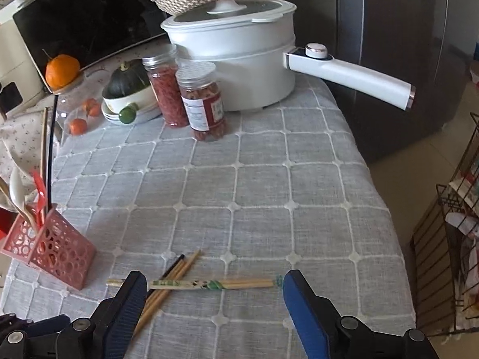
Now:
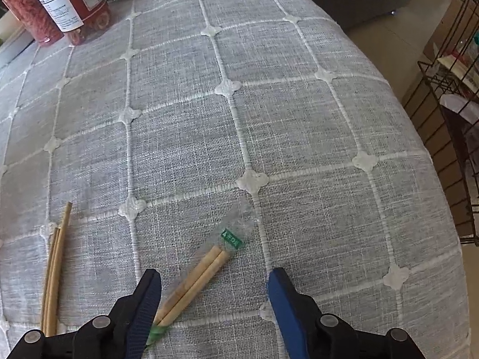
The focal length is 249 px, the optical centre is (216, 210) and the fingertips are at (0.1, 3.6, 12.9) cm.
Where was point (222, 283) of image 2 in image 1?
[267, 304]
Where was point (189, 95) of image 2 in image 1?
[270, 205]
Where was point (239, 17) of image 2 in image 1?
[307, 156]
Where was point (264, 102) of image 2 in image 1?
[308, 218]
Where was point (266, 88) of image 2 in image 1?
[312, 210]
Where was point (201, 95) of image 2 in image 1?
[277, 206]
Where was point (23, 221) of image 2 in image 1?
[147, 245]
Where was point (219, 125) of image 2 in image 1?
[283, 226]
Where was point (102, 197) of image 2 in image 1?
[211, 248]
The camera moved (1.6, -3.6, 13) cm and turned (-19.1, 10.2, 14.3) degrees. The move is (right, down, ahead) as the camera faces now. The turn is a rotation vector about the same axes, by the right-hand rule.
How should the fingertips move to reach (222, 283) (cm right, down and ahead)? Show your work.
Match in image 1: (267, 304)
Lens distortion: too large to triangulate
Depth by eye ≈ 12.5 cm
Right of the camera = (x - centre x) · depth / focal length = (222 - 216) · 12.5 / 249 = 0.3 cm
Down from the camera = (y - centre y) · depth / focal length = (283 - 210) · 12.5 / 249 = 3.7 cm
Offset = (right, down, depth) - fingertips = (0.3, 3.7, 12.5) - (0.1, 3.6, 12.9) = (0.2, 0.1, -0.4) cm
If I closed now, would that point be between the fingertips? yes
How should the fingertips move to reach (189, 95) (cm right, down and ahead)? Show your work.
Match in image 1: (270, 205)
Lens distortion: too large to triangulate
Depth by eye ≈ 15.4 cm
Right of the camera ≈ -1.8 cm
Down from the camera ≈ -7.8 cm
Offset = (right, down, depth) - fingertips = (-1.8, -7.8, 15.4) - (0.1, 3.6, 12.9) = (-1.9, -11.4, 2.5) cm
If I closed now, would that point be between the fingertips? no
